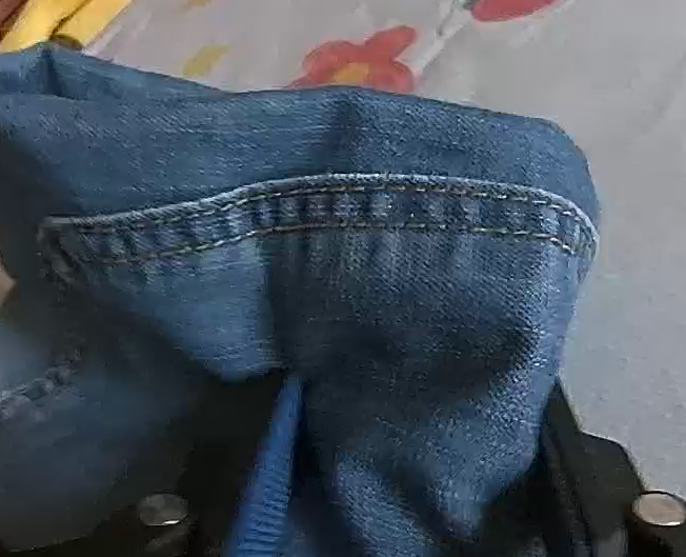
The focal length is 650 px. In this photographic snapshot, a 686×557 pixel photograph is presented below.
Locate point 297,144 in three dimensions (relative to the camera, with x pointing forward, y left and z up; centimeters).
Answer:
(10.6, 0.8, 2.2)

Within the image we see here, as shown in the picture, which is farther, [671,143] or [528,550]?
[671,143]

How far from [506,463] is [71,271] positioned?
83mm

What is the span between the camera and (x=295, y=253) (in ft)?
0.349

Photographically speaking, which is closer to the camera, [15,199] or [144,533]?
[144,533]

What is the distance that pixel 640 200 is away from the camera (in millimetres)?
144

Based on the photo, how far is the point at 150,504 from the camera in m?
0.079

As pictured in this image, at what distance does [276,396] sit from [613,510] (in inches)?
2.13

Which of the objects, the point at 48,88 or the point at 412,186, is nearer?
the point at 412,186

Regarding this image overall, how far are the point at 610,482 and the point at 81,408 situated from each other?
10.0 centimetres

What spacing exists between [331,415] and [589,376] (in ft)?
0.193

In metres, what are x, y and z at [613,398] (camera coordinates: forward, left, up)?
(0.123, -0.055, -0.026)

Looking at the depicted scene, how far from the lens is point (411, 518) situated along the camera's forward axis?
9.5cm

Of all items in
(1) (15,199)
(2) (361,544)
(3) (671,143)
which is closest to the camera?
(2) (361,544)

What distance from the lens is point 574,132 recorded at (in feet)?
0.537

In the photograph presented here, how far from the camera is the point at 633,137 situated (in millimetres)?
154

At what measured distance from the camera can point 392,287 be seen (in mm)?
102

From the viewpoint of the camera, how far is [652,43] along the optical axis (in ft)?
0.549

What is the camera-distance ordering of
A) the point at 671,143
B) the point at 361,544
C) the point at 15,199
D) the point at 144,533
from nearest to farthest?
the point at 144,533, the point at 361,544, the point at 15,199, the point at 671,143

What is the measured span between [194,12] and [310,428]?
270mm

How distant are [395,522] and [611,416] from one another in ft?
0.177

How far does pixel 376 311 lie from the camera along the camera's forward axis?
0.338ft

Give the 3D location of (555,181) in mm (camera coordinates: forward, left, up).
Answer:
(98, -34, 15)
